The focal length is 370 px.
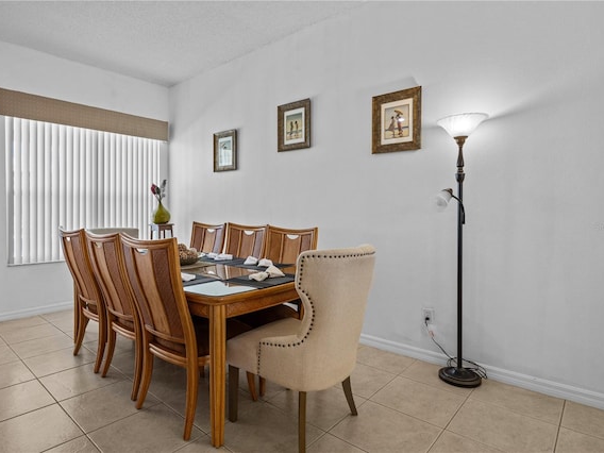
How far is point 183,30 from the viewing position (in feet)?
11.1

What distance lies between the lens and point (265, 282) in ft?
6.50

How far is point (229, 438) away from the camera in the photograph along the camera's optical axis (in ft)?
5.78

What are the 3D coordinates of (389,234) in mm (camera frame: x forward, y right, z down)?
(2944, 697, 64)

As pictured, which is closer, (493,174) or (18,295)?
(493,174)

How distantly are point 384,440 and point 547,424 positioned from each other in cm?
90

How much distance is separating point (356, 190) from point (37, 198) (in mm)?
3405

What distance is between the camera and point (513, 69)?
2377 millimetres

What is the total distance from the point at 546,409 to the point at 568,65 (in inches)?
78.5

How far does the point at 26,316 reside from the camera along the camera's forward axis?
3.76 m

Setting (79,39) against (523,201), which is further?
(79,39)

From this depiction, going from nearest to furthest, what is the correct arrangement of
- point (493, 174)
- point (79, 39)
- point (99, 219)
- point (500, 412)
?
point (500, 412) → point (493, 174) → point (79, 39) → point (99, 219)

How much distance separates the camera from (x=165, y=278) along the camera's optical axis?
1667 millimetres

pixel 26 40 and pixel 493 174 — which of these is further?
pixel 26 40

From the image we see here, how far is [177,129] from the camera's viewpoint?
16.1 ft

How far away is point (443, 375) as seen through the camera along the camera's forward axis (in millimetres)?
2438

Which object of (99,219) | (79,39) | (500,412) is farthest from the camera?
(99,219)

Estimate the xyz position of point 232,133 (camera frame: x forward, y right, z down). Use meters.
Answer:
(4.14, -0.79, -1.06)

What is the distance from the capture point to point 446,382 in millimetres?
2399

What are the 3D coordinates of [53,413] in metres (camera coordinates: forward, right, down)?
(1.94, -1.34, 1.01)

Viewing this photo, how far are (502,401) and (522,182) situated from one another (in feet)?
4.39

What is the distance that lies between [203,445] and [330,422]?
0.64 m

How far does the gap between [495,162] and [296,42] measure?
2167 mm
